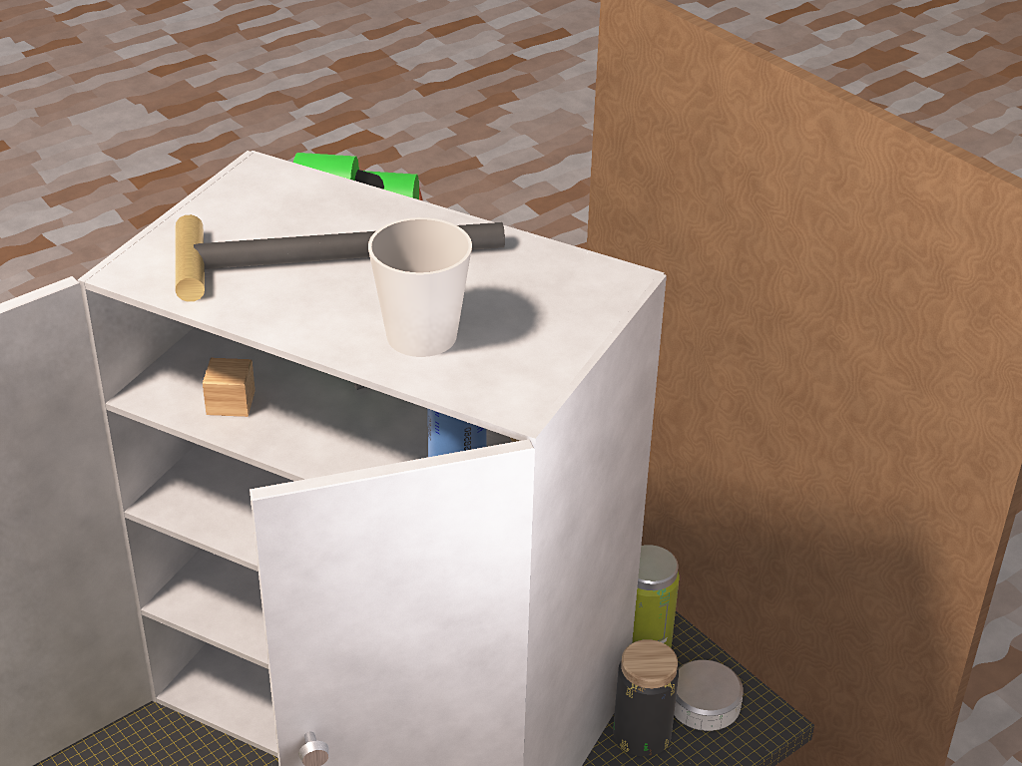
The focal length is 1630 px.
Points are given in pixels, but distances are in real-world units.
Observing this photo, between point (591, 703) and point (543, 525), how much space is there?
41.2cm

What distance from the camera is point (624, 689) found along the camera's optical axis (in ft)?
5.89

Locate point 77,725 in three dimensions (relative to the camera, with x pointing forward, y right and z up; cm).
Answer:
(183.6, -48.8, -38.6)

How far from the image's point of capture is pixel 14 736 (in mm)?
1779

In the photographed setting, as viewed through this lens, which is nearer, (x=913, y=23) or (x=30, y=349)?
(x=30, y=349)

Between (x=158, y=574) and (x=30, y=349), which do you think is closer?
(x=30, y=349)

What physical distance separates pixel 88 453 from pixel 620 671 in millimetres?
621

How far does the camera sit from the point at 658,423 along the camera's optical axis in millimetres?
2420

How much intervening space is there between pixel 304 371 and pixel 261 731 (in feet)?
1.50

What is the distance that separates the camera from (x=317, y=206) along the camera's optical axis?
1648mm

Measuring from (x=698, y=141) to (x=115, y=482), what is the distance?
2.880 ft

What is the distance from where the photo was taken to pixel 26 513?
1633mm

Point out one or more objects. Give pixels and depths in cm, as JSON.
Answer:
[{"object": "cube", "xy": [229, 387], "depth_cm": 158.9}, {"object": "jar", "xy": [646, 698], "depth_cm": 178.3}]

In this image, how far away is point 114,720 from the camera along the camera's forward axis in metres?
1.87

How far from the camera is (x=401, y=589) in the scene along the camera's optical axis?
4.628 ft

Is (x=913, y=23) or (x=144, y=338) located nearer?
(x=144, y=338)

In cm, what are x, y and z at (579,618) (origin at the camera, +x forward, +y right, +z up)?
(164.9, 6.9, -23.9)

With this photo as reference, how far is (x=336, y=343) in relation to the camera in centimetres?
146.6
